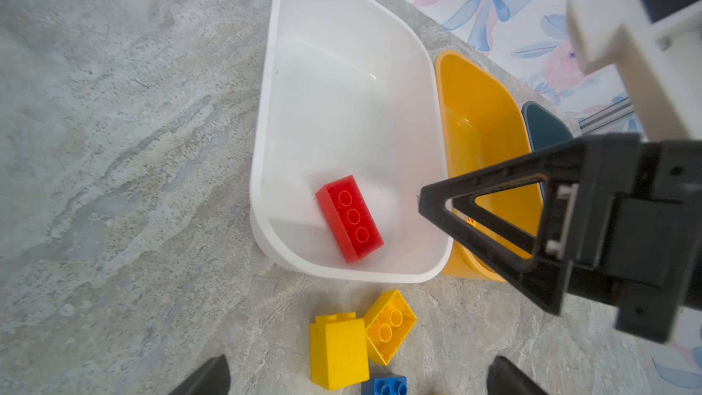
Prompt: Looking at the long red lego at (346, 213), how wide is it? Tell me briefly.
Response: In reality, the long red lego at (346, 213) is 36 mm wide.

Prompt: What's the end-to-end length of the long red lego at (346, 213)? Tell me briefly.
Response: Tip to tip, the long red lego at (346, 213) measures about 64 mm.

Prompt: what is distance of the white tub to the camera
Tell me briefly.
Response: Seen from the camera, the white tub lies at a depth of 291 mm.

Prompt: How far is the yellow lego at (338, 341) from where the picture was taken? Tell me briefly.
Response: The camera is separated from the yellow lego at (338, 341) by 188 mm.

